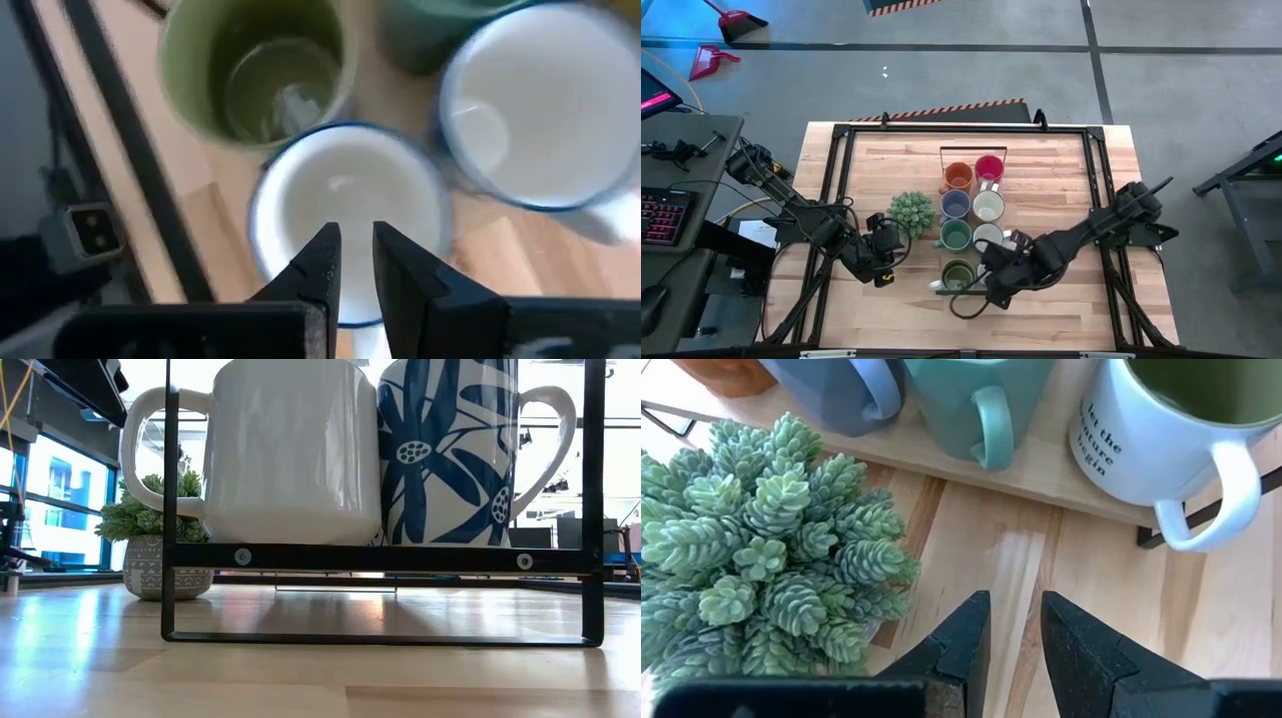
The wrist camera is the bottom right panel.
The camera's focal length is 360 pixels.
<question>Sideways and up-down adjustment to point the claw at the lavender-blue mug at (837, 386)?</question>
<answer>92mm to the left, 72mm up</answer>
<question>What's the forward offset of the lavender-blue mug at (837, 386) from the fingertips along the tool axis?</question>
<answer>113mm</answer>
